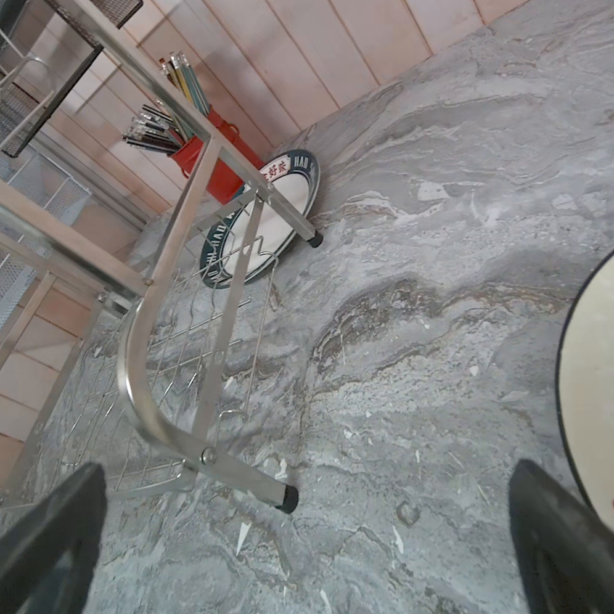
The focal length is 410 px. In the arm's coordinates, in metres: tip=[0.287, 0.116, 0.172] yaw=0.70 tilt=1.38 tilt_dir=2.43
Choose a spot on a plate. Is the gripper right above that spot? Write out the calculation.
Plate: at (299, 187)
Going straight down, the gripper lands at: (540, 607)
Gap right in the image ~ -0.118 m
Gap up in the image ~ 0.399 m
Image right, in the arm's axes = (cos(yaw), sin(yaw)) = (cos(0.70), sin(0.70)) = (0.765, 0.644)
Image up, in the arm's axes = (-sin(yaw), cos(yaw)) = (-0.644, 0.765)
Move = gap right * image right + gap up * image up = -0.118 * (0.765, 0.644) + 0.399 * (-0.644, 0.765) = (-0.347, 0.229) m
New position = tip + move = (0.287, 0.116) + (-0.347, 0.229) = (-0.060, 0.345) m
Length of the move = sqrt((-0.347)**2 + 0.229**2) = 0.416 m
Lined up (within 0.02 m)? 0.416 >= 0.02, so no
